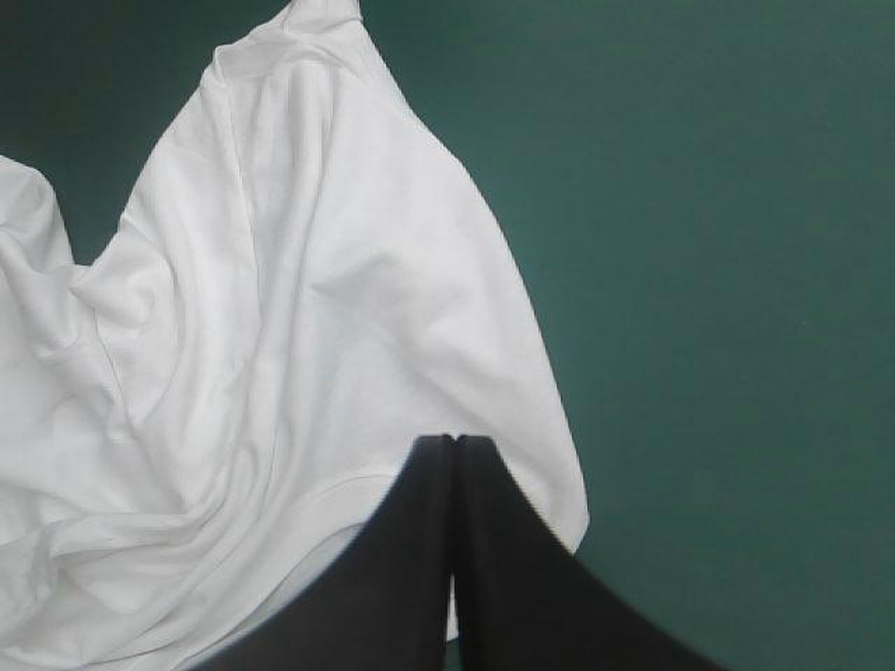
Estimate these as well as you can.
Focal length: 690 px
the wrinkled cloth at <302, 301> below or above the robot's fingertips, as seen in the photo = above
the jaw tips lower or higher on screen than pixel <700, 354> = lower
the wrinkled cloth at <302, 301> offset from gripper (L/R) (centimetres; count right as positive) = -7.5
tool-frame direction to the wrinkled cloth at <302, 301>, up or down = down
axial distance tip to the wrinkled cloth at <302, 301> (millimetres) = 226
